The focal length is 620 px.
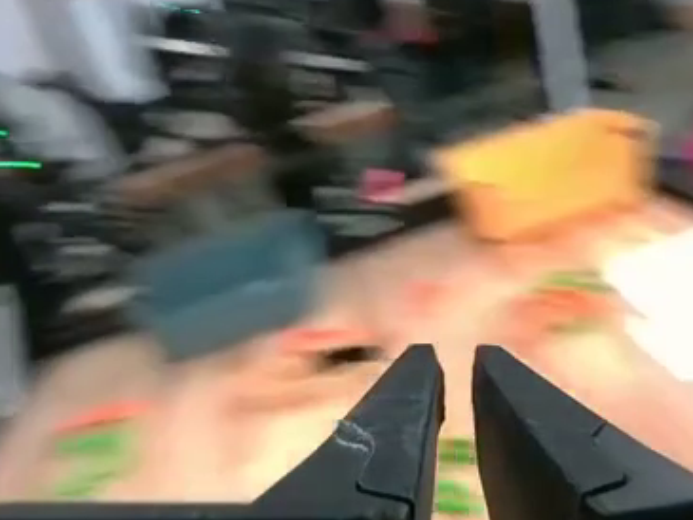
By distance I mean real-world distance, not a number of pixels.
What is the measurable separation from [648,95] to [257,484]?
13.675ft

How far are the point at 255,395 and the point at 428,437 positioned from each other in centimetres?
47.8

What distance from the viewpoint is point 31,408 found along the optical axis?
657mm

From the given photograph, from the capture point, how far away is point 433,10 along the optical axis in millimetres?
3493

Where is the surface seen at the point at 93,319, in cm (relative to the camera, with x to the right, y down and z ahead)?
(-30.5, 7.3, 78.5)

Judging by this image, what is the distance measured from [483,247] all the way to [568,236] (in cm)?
9.0

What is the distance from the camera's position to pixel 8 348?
2.338ft

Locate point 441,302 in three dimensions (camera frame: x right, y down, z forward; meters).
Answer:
(0.089, 0.040, 0.571)

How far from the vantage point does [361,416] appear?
77mm

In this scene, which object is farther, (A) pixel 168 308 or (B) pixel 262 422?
(A) pixel 168 308

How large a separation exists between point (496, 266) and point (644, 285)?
264 mm

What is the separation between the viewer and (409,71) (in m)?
3.58

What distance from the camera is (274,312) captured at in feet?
2.08

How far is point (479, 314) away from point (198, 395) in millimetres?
260

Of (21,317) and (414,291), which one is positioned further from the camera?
(21,317)

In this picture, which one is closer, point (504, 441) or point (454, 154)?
point (504, 441)

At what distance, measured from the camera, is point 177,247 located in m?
0.72

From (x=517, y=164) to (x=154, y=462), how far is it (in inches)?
20.06

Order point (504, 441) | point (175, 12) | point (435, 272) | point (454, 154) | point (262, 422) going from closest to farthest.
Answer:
point (504, 441)
point (262, 422)
point (175, 12)
point (435, 272)
point (454, 154)

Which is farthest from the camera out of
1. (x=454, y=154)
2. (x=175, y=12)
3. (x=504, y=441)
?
(x=454, y=154)

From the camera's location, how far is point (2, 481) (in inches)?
21.30

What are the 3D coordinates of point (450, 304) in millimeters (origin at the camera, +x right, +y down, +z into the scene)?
(97, 41, 566)

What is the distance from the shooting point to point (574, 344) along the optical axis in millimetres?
445
